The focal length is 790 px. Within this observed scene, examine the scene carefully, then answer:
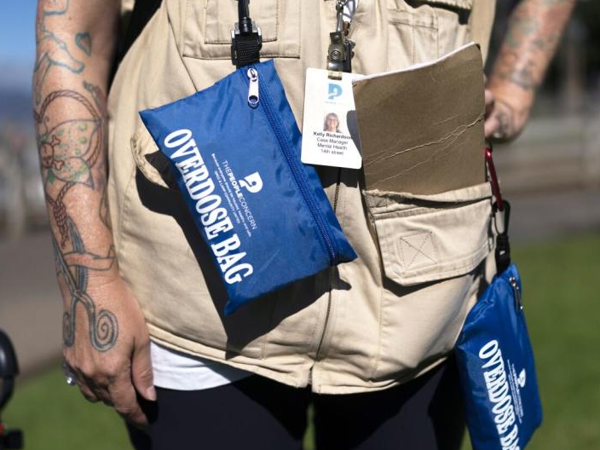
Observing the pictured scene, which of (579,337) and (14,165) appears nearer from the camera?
(579,337)

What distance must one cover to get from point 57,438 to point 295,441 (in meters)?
2.75

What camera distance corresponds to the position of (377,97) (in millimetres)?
1183

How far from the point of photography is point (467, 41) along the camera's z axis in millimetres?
1362

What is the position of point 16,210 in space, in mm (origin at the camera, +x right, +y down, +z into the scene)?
(-3619, -190, 10129)

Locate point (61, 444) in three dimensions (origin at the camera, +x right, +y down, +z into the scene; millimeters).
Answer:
(-1120, 1032, 3716)

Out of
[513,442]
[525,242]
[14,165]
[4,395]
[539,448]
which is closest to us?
[513,442]

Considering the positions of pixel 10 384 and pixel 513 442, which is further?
pixel 10 384

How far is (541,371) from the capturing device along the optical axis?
4.28 m

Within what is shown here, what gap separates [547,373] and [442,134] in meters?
3.32

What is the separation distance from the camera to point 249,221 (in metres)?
1.15

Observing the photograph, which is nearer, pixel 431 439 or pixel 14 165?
pixel 431 439

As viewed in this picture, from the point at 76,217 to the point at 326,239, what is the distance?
40 cm

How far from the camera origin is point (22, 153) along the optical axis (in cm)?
1051

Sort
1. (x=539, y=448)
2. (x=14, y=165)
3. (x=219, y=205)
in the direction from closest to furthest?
(x=219, y=205), (x=539, y=448), (x=14, y=165)

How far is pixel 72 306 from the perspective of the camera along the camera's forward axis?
124 centimetres

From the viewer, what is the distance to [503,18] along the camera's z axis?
1.82 metres

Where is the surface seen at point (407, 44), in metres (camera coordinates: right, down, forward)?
(0.17, -0.28, 1.23)

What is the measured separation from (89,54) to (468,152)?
63cm

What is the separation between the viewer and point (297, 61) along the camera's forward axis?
1185 mm

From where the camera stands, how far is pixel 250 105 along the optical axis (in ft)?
3.78

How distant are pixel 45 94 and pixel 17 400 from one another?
11.2ft

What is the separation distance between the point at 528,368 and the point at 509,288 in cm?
17
